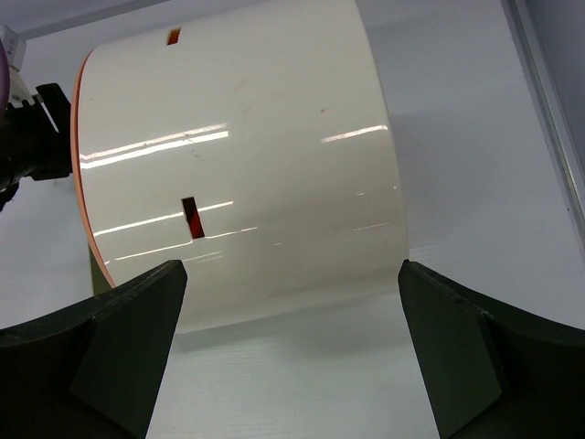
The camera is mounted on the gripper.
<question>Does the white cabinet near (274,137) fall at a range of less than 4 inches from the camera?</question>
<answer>no</answer>
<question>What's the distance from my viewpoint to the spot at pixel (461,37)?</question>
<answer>16.9 inches</answer>
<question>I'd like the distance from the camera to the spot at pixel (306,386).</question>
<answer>14.9 inches</answer>
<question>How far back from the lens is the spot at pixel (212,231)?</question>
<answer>7.0 inches</answer>
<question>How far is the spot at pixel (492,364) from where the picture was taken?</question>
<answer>3.1 inches</answer>
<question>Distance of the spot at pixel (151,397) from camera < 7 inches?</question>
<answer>yes</answer>
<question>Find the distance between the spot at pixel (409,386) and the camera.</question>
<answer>14.2 inches</answer>
